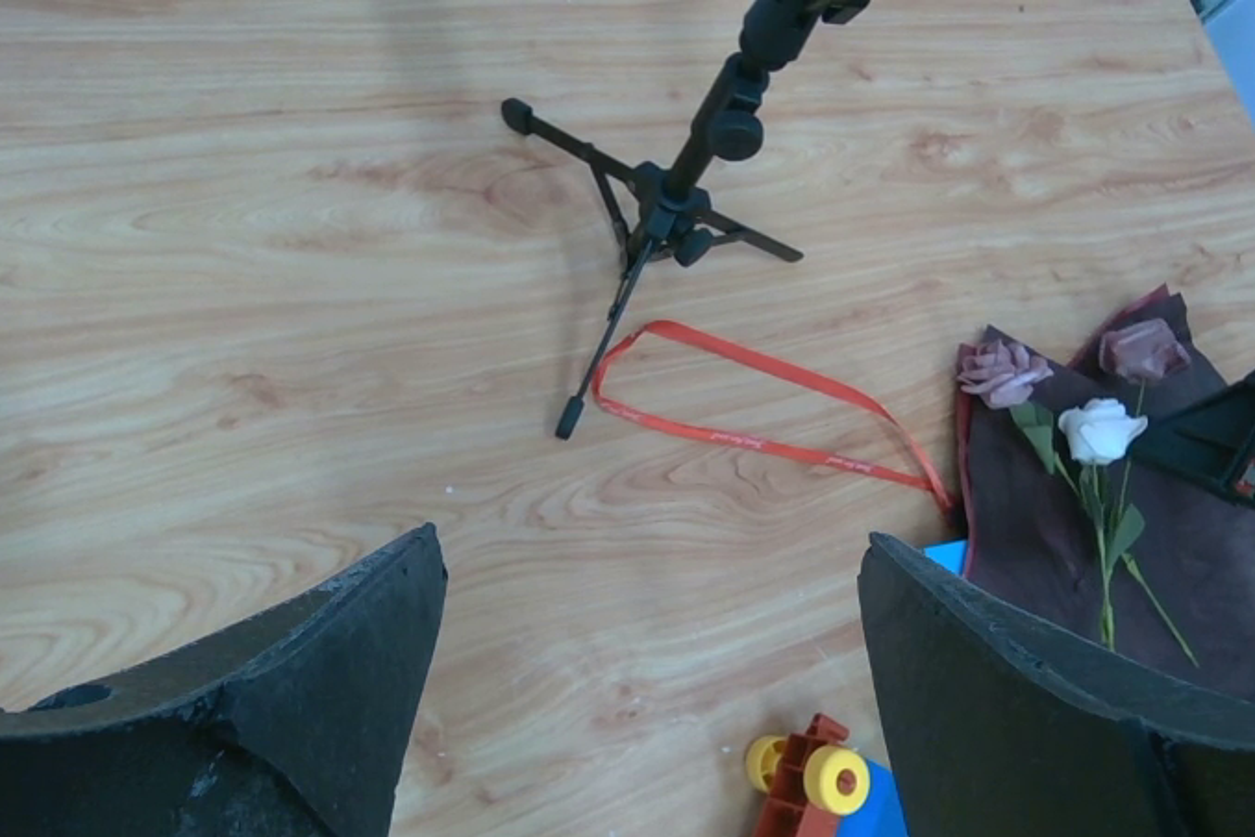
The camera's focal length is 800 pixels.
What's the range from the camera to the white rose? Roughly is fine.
48 cm
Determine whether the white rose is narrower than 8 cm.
yes
